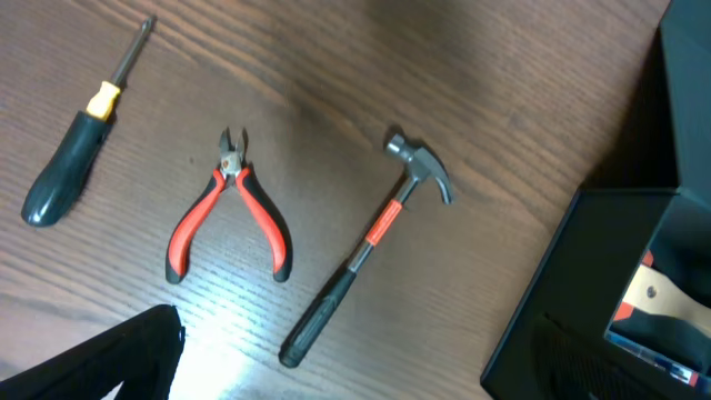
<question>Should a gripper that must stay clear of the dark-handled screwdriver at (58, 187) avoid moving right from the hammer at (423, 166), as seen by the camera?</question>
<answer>no</answer>
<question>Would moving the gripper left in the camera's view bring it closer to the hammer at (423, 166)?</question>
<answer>no</answer>
